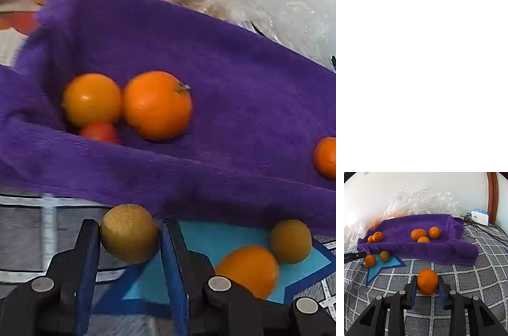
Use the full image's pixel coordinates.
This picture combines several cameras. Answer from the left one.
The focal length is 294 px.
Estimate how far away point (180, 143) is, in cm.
18.6
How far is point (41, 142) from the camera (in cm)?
12.2
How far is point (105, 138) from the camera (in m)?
0.146
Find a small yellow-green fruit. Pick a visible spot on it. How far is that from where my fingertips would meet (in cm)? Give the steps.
Where the fingertips would meet: pixel (128, 230), depth ≈ 13.1 cm
Small yellow-green fruit: pixel (129, 240), depth ≈ 11.2 cm
Ahead = object depth − fingertip depth = 11.2 − 13.1 = -1.9 cm
Right of the fingertips ≈ 0.0 cm
Down from the fingertips ≈ -0.1 cm
Distance = √(ahead² + right² + down²) = √((-1.9)² + 0.0² + (-0.1)²) = 1.9 cm
